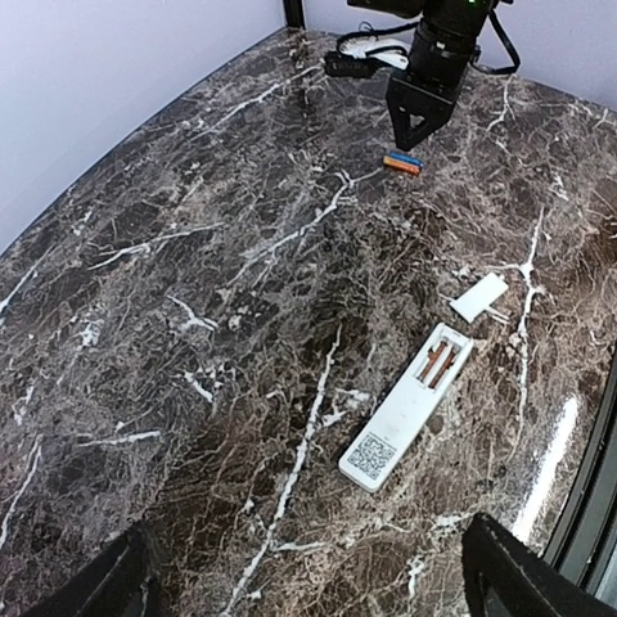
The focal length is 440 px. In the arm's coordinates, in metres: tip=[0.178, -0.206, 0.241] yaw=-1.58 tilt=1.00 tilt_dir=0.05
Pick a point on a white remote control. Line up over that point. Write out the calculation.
White remote control: at (388, 433)
Going straight down, the gripper lands at: (342, 560)
Error right in the picture ≈ 0.038 m
Error up in the picture ≈ 0.091 m
Picture right, in the arm's axes = (cos(yaw), sin(yaw)) = (cos(-1.58), sin(-1.58)) = (-0.009, -1.000)
Picture up, in the arm's axes = (-sin(yaw), cos(yaw)) = (1.000, -0.009)
Move = error right × picture right + error up × picture up = 0.038 × (-0.009, -1.000) + 0.091 × (1.000, -0.009) = (0.091, -0.039) m
New position = tip + move = (0.178, -0.206) + (0.091, -0.039) = (0.269, -0.245) m
Length of the move = √(0.091² + (-0.039)²) = 0.099 m
Lined up before moving (within 0.02 m)? 0.099 ≥ 0.02, so no
